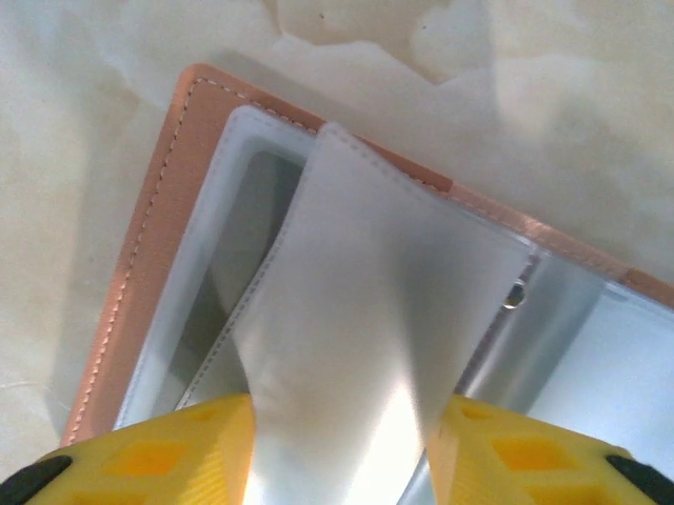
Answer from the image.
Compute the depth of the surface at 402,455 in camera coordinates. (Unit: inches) 3.4 in
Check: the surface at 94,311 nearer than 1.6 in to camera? nope
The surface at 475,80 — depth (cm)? 8.7 cm
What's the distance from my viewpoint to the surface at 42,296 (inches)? 3.9 in
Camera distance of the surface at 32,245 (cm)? 9.6 cm
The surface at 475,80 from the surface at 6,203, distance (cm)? 10.8 cm
